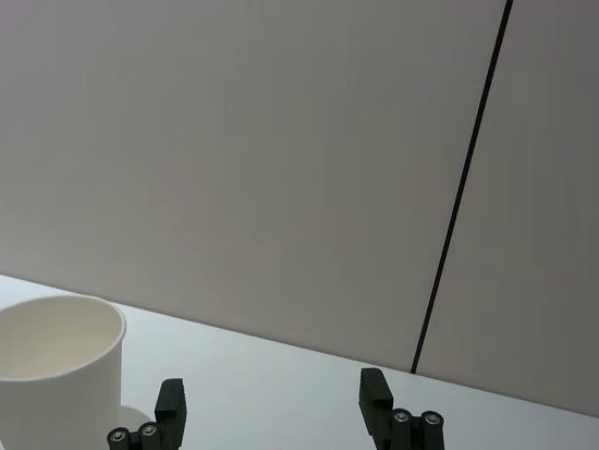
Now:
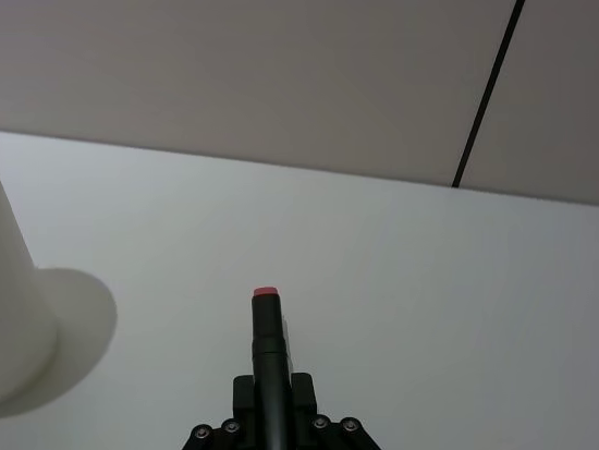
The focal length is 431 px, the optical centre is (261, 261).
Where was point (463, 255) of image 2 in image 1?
hidden
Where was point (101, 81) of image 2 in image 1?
[165, 272]
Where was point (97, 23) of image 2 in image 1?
[172, 239]
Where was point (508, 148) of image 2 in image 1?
[447, 350]
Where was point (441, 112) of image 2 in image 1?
[399, 321]
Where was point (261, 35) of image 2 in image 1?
[280, 261]
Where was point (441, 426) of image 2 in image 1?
out of view
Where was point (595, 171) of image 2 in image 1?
[510, 373]
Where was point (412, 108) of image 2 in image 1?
[379, 316]
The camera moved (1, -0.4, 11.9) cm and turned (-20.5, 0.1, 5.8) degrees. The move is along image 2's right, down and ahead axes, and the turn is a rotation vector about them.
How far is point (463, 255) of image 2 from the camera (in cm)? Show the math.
Same point in image 1: hidden, so can't triangulate
Depth by eye ≈ 27.2 cm
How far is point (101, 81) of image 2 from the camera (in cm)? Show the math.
Same point in image 1: (165, 272)
Lens distortion: small
Without the rotation = (165, 272) rotated by (20.5, -0.1, -5.8) degrees = (153, 123)
Disparity in x = 153 - 101 = 52 px
Pixels from centre = 153 - 261 = -108 px
Depth = (focal length · move right - pixels from centre · move ahead) / disparity = (431 · 1 - (-108) · 11.9) / 52 = (431 - (-1285.2)) / 52 = 1716.2 / 52 = 33.0 cm
